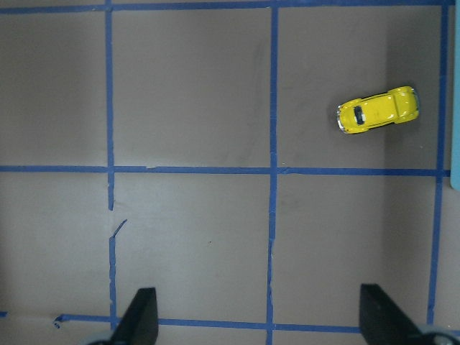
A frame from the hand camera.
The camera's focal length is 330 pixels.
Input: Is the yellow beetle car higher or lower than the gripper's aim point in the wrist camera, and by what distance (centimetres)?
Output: Up by 10.8 centimetres
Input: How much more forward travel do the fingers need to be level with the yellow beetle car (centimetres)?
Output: 30.3 centimetres
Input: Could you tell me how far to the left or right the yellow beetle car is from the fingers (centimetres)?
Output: Right by 16.2 centimetres
